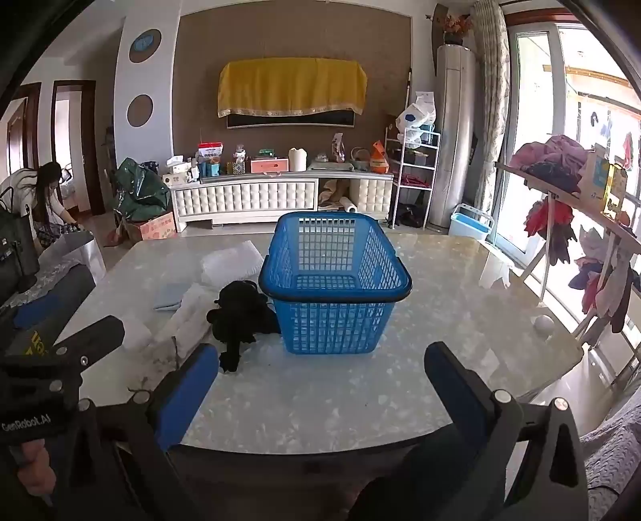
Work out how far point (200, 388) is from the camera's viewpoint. 8.4 centimeters
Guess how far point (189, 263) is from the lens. 52.2 centimeters
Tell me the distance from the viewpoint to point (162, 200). 134.8 centimeters
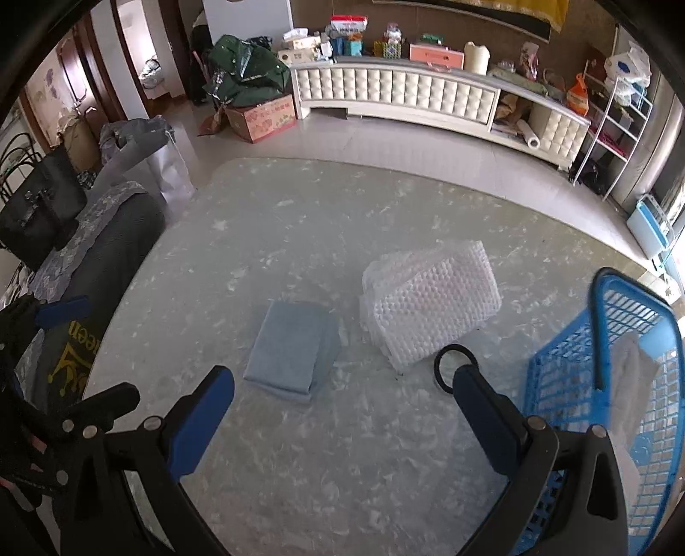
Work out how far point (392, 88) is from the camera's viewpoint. 101.9 centimeters
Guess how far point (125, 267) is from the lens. 44.6 centimeters
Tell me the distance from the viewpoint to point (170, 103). 216.4 centimeters
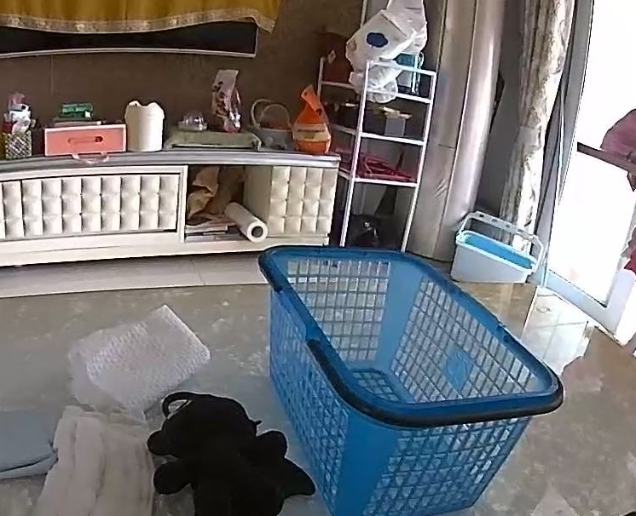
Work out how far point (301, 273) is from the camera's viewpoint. 47.8 centimeters
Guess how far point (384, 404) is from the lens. 27.4 centimeters
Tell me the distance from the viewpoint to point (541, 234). 214.7 centimeters
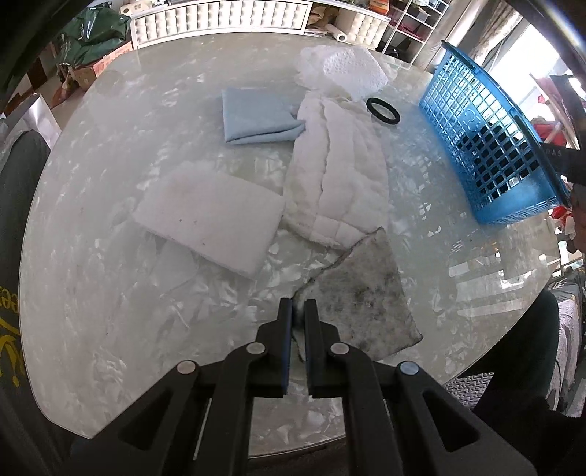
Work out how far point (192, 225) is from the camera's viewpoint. 12.3 centimeters
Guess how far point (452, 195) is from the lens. 20.7 centimeters
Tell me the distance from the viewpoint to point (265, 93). 19.7 centimeters
